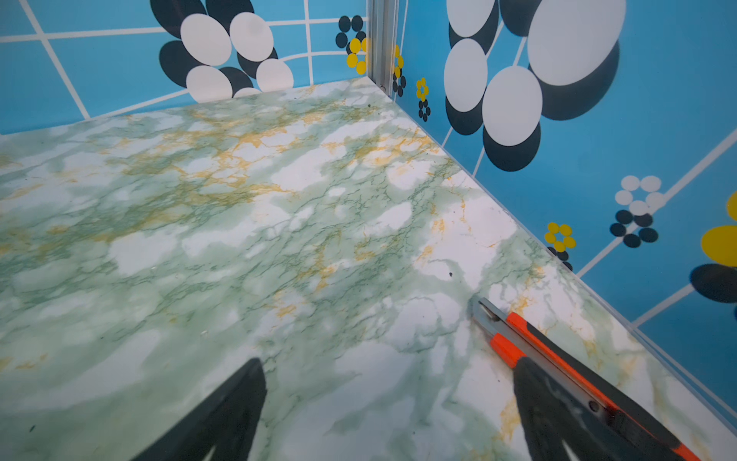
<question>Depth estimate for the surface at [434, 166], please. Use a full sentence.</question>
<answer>The range from the camera to the surface at [434, 166] is 30.2 cm.</answer>
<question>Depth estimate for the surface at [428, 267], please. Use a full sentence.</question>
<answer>The range from the camera to the surface at [428, 267] is 21.8 cm.</answer>
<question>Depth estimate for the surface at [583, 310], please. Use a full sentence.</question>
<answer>The range from the camera to the surface at [583, 310] is 20.4 cm.</answer>
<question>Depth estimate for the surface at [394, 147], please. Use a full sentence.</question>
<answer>The range from the camera to the surface at [394, 147] is 31.9 cm.</answer>
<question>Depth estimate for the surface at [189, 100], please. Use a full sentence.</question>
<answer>The range from the camera to the surface at [189, 100] is 37.6 cm.</answer>
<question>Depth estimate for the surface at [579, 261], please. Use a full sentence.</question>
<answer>The range from the camera to the surface at [579, 261] is 27.4 cm.</answer>
